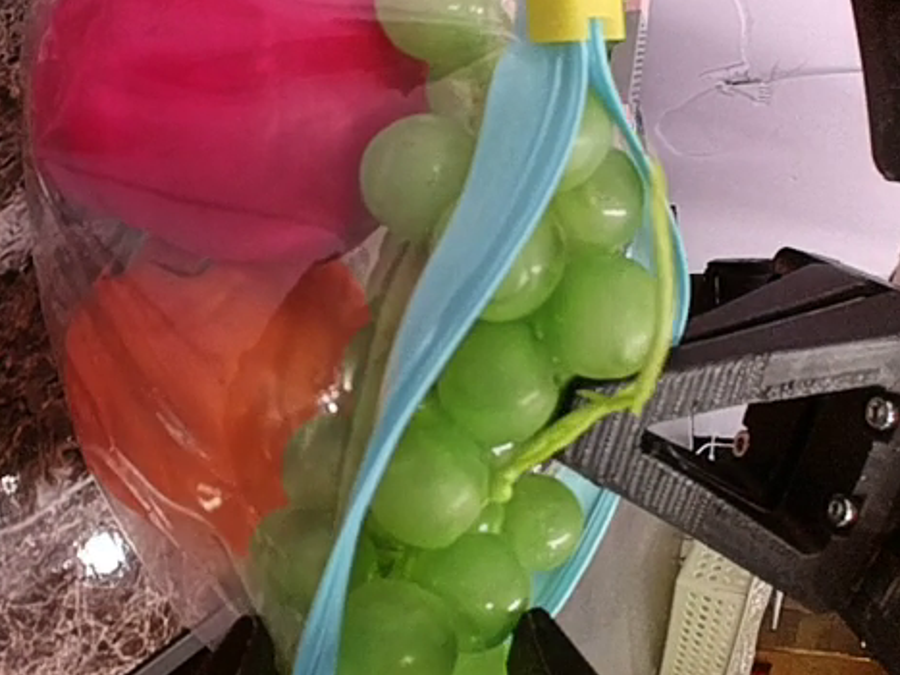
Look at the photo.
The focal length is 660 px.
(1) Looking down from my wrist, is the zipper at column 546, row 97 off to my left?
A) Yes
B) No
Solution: B
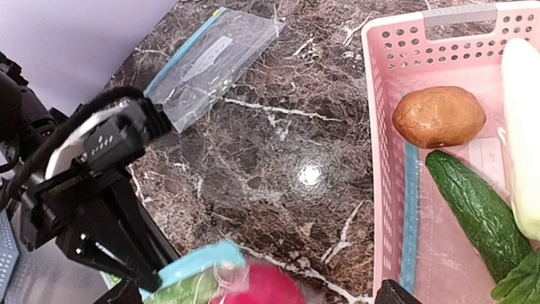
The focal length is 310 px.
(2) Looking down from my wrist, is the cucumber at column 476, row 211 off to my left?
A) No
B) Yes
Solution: A
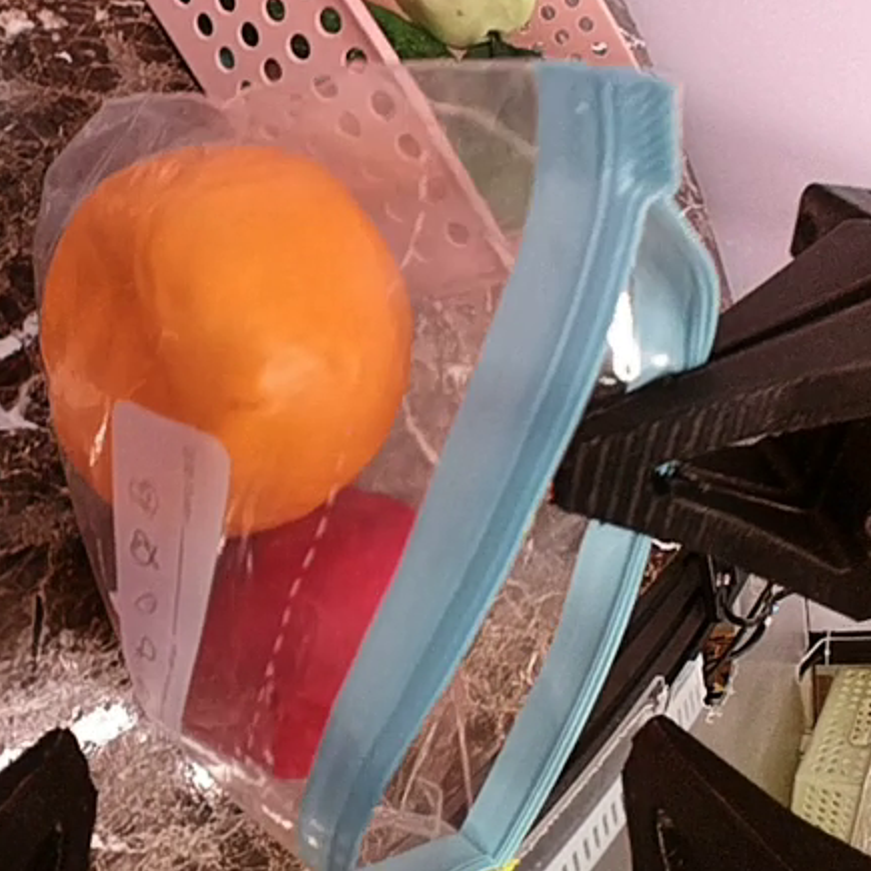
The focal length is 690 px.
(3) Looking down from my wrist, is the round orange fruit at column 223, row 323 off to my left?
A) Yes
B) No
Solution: A
